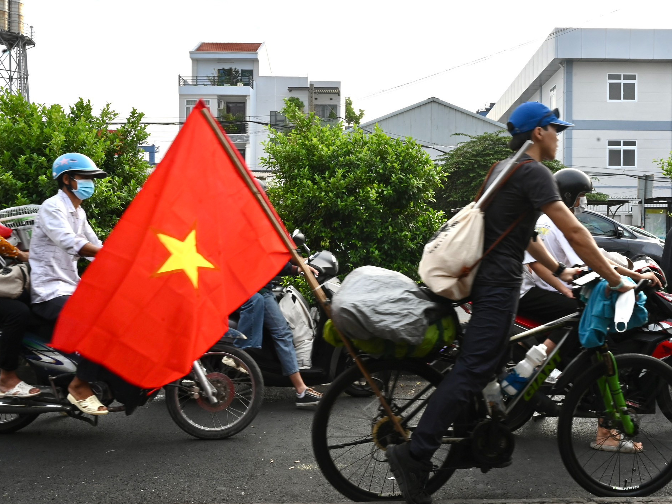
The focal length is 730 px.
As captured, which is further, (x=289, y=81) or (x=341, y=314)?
(x=289, y=81)

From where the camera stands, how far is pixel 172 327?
3316mm

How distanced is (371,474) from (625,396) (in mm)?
1353

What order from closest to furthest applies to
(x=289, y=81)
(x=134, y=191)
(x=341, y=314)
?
(x=341, y=314) → (x=134, y=191) → (x=289, y=81)

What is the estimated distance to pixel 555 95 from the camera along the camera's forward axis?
36.5 m

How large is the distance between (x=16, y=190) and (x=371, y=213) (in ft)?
12.4

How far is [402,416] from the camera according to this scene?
3517mm

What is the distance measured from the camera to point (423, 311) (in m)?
3.27

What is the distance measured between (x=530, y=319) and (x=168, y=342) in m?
2.49

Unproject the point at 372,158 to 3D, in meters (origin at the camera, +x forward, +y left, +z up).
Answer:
(8.30, -0.42, 1.07)

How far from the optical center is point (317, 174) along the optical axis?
8256 mm

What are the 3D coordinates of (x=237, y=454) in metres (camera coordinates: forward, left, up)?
(4.76, 0.64, -1.31)

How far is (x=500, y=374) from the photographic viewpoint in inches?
139

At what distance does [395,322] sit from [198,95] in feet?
164

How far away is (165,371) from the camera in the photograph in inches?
132

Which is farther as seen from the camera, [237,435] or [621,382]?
[237,435]

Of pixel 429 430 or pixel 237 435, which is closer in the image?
pixel 429 430

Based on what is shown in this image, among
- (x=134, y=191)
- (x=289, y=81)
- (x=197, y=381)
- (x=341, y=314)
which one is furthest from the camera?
(x=289, y=81)

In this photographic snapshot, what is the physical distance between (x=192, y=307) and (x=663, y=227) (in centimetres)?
2824

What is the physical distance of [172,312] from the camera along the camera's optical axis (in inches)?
131

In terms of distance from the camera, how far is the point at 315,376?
612 centimetres

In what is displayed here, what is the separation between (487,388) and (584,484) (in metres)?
0.75

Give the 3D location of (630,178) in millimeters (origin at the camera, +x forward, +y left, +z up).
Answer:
(34641, -14303, 3578)
